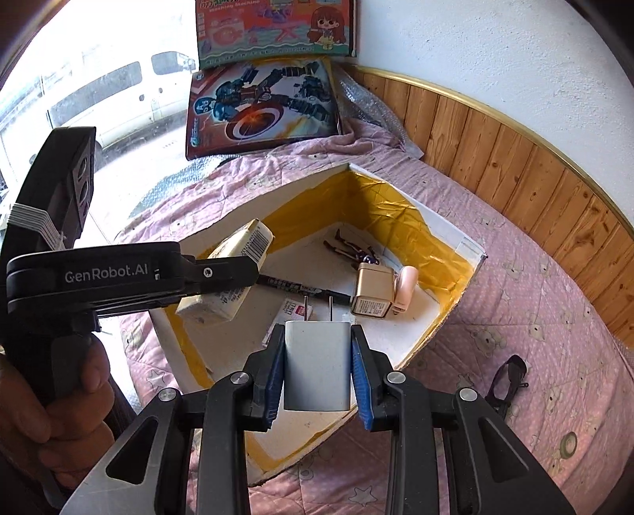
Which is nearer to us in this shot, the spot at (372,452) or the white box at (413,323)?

the spot at (372,452)

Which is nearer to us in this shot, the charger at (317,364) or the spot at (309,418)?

the charger at (317,364)

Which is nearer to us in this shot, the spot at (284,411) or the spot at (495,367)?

the spot at (284,411)

